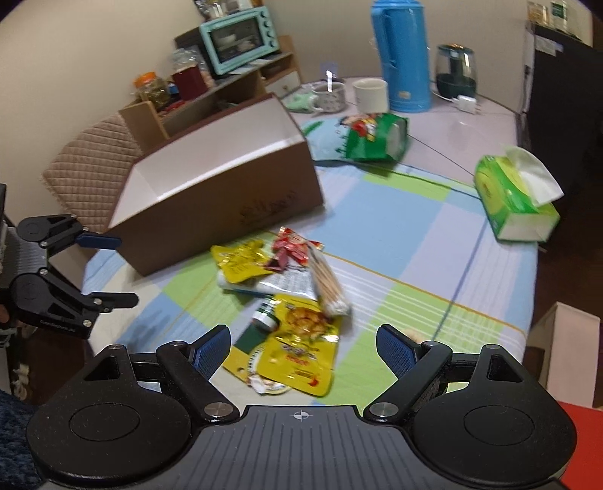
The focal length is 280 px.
Input: Between pixel <166, 472> and pixel <432, 285>, which is further from where the shot was taken? Answer in a sentence.
Output: Pixel <432, 285> is farther.
Input: Taking depth into account, what's the distance between pixel <72, 249> and pixel <432, 285> in cm? Tell me briefly.
Output: Close to 150.6cm.
Input: Estimate the distance that separates pixel <79, 325> and pixel <166, 472>. Answer in cm. Tell me briefly.
Output: About 20.9cm.
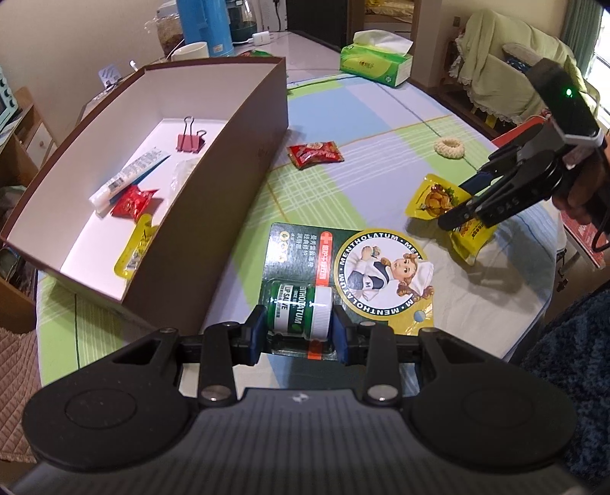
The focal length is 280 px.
Input: Between pixel <459, 127> and pixel <287, 350>, which is further from where the shot was taken? Answer in a sentence.
Output: Pixel <459, 127> is farther.
Input: Taking depth into account, what's the distance between pixel <143, 140> and pixel <459, 127> in cm? Tell me briefly.
Output: Close to 55.4cm.
Input: Estimate the distance that separates pixel <89, 287> and pixel <287, 350>. Answer in cm. Tell me briefly.
Output: About 13.9cm.
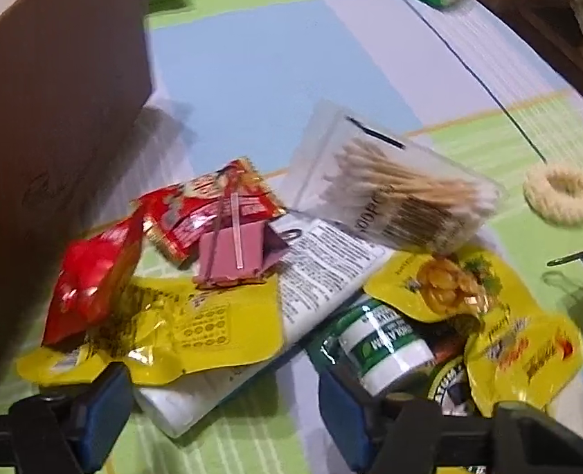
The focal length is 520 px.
Input: Between pixel <479, 364> and pixel <197, 99>, which is further from where the shot was taken? Answer in a sentence.
Output: Pixel <197, 99> is farther.
Input: Taking depth into account, what's the distance between pixel <232, 382> and pixel <479, 364> in cm? Tell me briefly.
Output: Close to 10.2cm.
Input: Estimate the distance that separates pixel <512, 262> and pixel <56, 204>. Answer in cm. Tell me briefly.
Output: About 23.0cm.
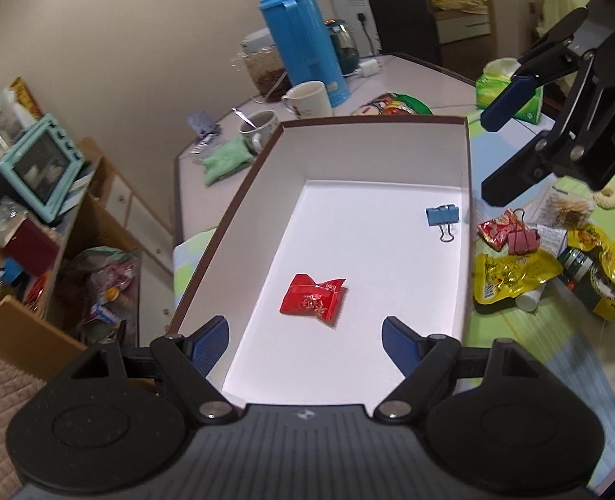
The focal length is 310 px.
Input: Between pixel <407, 451> and pixel <308, 307>, which is further from where the shot was taken? Answer in a sentence.
Output: Pixel <308, 307> is farther.
Input: Taking depth into account, what's the distance between pixel <407, 451> and pixel <316, 36> in cm? Tell me briefly.
Output: Close to 69.6cm.
Input: Estimate the distance that separates pixel <308, 307> and pixel <425, 391>. Answer in cm. Tell me briefly.
Output: About 28.1cm.
